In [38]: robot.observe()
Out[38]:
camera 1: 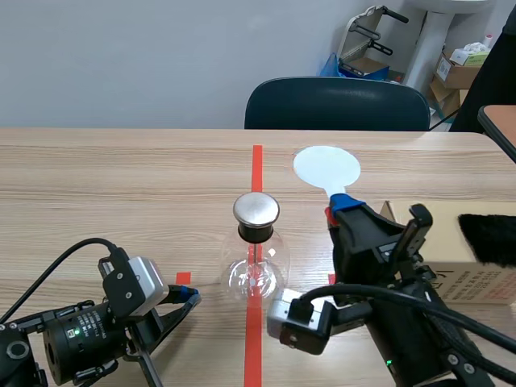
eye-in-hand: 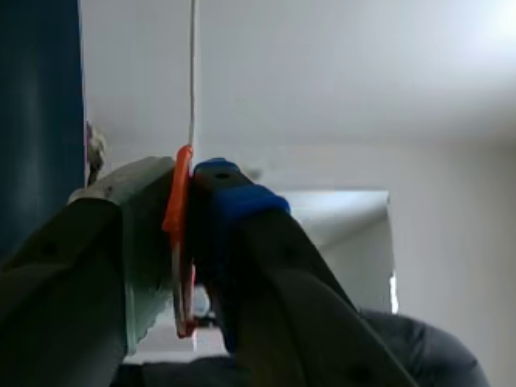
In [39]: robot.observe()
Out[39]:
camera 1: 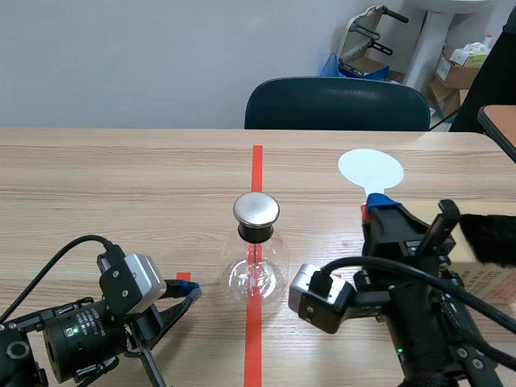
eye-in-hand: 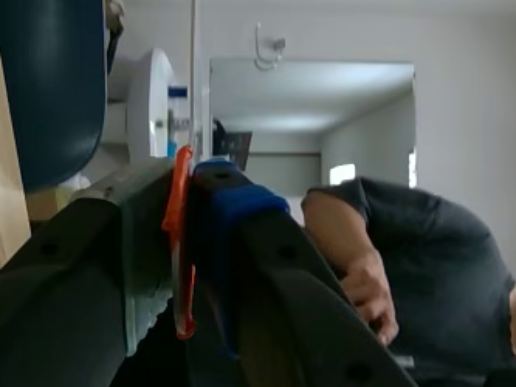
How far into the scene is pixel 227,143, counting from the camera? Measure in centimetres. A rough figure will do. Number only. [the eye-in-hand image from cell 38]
304

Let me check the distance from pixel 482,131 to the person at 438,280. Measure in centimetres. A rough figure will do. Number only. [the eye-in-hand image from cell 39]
204

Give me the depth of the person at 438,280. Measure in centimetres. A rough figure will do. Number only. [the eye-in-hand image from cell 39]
111

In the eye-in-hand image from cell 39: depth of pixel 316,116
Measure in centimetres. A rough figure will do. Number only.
344

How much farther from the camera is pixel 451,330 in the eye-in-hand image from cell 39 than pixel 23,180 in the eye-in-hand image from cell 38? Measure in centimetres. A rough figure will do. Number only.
53

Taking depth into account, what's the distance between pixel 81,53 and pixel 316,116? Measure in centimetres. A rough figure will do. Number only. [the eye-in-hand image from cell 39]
291

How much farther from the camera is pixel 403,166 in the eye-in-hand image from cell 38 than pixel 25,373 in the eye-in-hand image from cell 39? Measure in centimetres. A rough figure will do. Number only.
301

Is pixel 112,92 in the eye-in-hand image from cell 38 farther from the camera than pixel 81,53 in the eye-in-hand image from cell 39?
Yes.

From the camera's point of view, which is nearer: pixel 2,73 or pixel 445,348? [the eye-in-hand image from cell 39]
pixel 2,73

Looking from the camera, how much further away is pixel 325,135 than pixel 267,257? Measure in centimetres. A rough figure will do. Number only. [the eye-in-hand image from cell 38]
285

